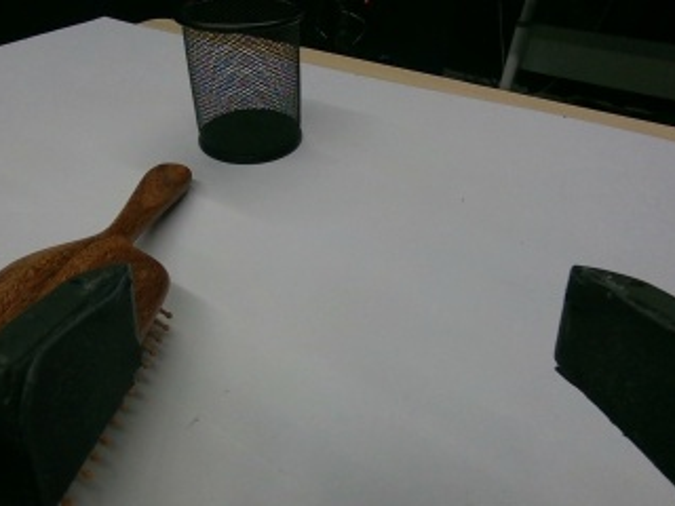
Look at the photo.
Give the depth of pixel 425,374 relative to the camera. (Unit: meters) 0.210 m
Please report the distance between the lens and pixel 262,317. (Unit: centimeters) 23.0 cm
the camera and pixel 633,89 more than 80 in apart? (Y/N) N
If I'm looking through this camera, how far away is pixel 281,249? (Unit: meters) 0.269 m
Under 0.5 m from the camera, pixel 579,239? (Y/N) Y
